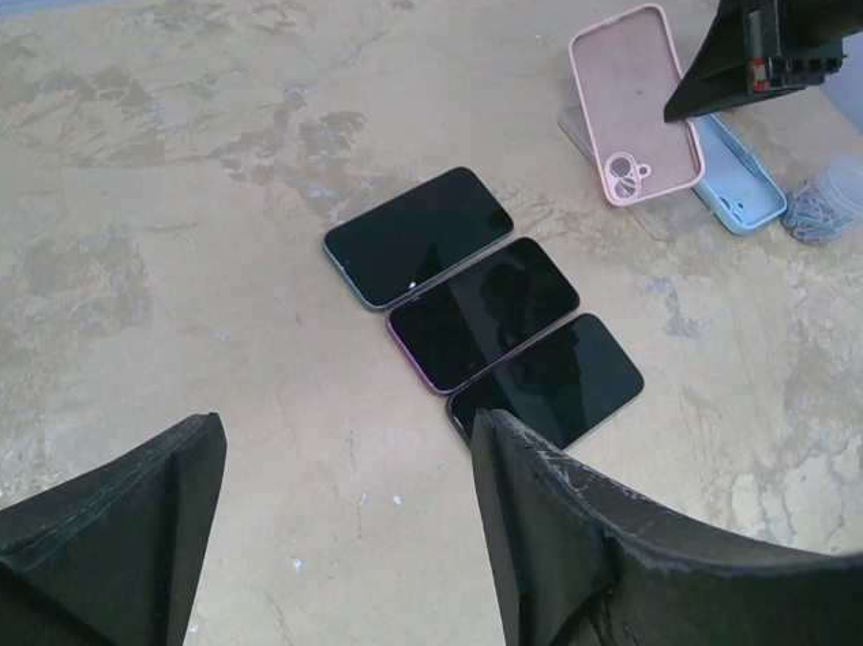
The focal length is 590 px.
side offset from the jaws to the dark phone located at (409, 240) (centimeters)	right 2.9
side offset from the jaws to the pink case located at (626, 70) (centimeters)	right 20.7
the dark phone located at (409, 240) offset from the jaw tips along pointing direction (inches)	10.1
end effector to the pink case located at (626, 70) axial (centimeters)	38.9
